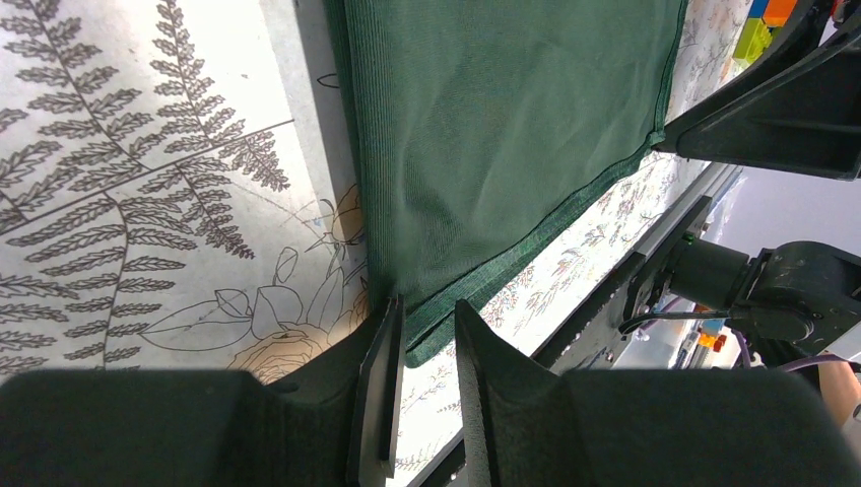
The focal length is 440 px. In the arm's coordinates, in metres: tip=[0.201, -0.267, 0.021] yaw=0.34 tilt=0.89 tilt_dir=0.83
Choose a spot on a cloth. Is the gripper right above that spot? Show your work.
Cloth: at (507, 103)
Where the gripper would land: (409, 293)
Gap right in the picture ≈ 0.050 m
Gap up in the picture ≈ 0.058 m
Picture right, in the arm's axes = (cos(yaw), sin(yaw)) = (cos(0.34), sin(0.34)) = (0.943, 0.333)
Picture up, in the arm's axes = (-sin(yaw), cos(yaw)) = (-0.333, 0.943)
Move = gap right · picture right + gap up · picture up = 0.050 · (0.943, 0.333) + 0.058 · (-0.333, 0.943) = (0.028, 0.071) m
Target = tip + move = (0.201, -0.267) + (0.028, 0.071) = (0.229, -0.196) m
Distance to move = √(0.028² + 0.071²) = 0.076 m
Lined up (within 0.02 m)? 0.076 ≥ 0.02, so no
